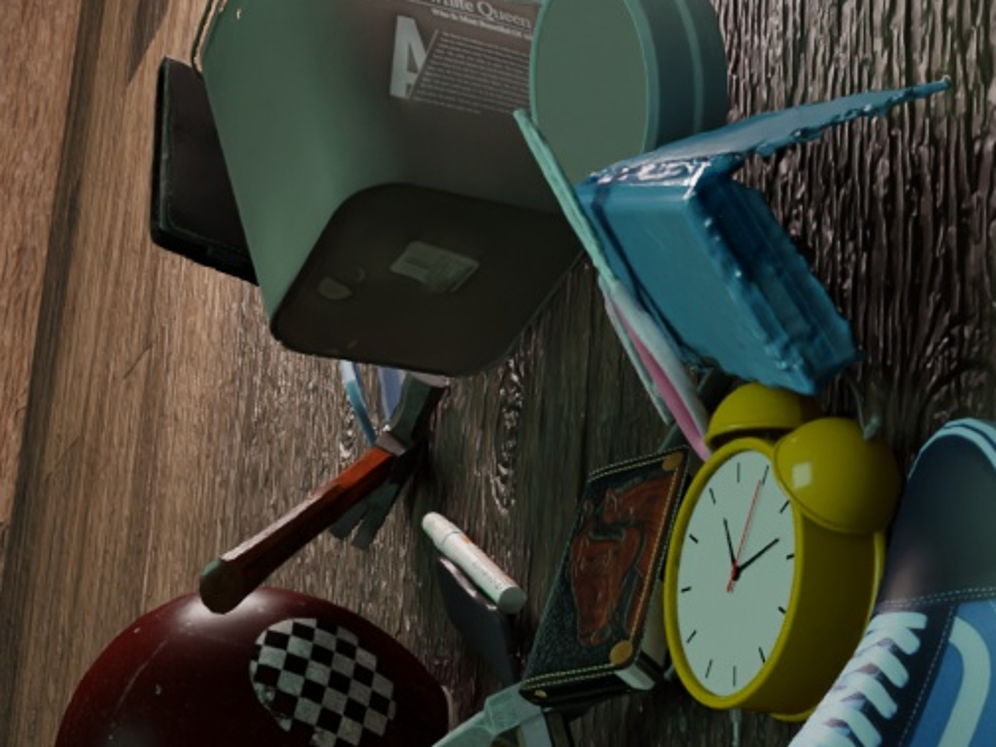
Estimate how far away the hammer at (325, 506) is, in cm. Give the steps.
Edge pixels: (391, 369), (227, 613)
Physical size across the line of sight ≈ 17.2 cm
Apparent size = √((391 − 227)² + (613 − 369)²) = 294 px
Focal length ≈ 1810 px
Distance from the camera = focal length × physical size ÷ apparent size = 1810 × 17.2 ÷ 294 = 105.9 cm
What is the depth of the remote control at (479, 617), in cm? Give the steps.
Edge pixels: (436, 558), (504, 687)
Physical size across the line of sight ≈ 8.3 cm
Apparent size = √((504 − 436)² + (687 − 558)²) = 146 px
Distance from the camera = focal length × physical size ÷ apparent size = 1810 × 8.3 ÷ 146 = 102.9 cm
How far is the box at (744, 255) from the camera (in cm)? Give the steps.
Edge pixels: (579, 202), (946, 83)
Physical size across the line of sight ≈ 15.7 cm
Apparent size = √((946 − 579)² + (202 − 83)²) = 386 px
Distance from the camera = focal length × physical size ÷ apparent size = 1810 × 15.7 ÷ 386 = 73.6 cm
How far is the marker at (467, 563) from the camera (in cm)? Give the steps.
Edge pixels: (422, 516), (519, 611)
Physical size across the line of sight ≈ 8.0 cm
Apparent size = √((519 − 422)² + (611 − 516)²) = 136 px
Distance from the camera = focal length × physical size ÷ apparent size = 1810 × 8.0 ÷ 136 = 106.5 cm
